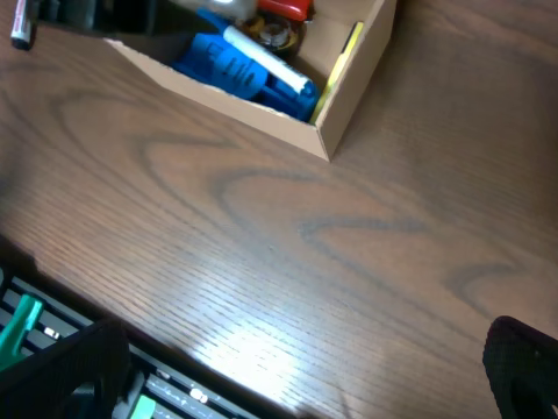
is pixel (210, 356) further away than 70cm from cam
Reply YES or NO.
NO
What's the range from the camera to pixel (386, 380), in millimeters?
320
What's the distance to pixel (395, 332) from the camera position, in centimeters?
32.3
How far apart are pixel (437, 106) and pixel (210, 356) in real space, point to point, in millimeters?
311
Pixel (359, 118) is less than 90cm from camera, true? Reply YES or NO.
YES
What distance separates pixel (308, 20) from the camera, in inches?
14.4
